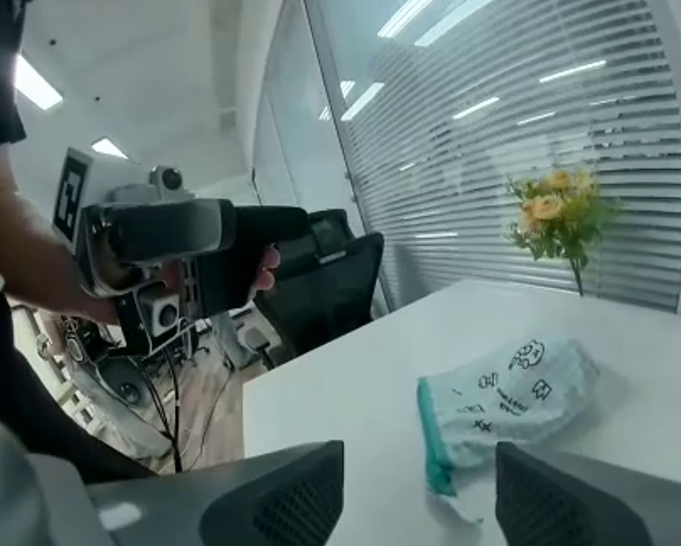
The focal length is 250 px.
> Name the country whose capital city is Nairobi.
Nairobi is the capital of Kenya.
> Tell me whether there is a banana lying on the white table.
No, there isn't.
> Okay, the surface at (472,376) versus the pouch at (518,390): which one's closer to the camera?
It's the pouch at (518,390).
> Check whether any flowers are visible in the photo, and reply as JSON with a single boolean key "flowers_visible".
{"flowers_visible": true}
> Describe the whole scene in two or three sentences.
This is an indoor office-like space seen from a gripper, whose dark jaws show at the bottom of the view. A pale fabric item with a teal edge and black doodles lies on a white table, with a sprig of yellow-orange blooms behind it near a glass wall with blinds. On the left, a person holds a handheld device with a camera and a black-and-white marker, and a black chair stands behind it.
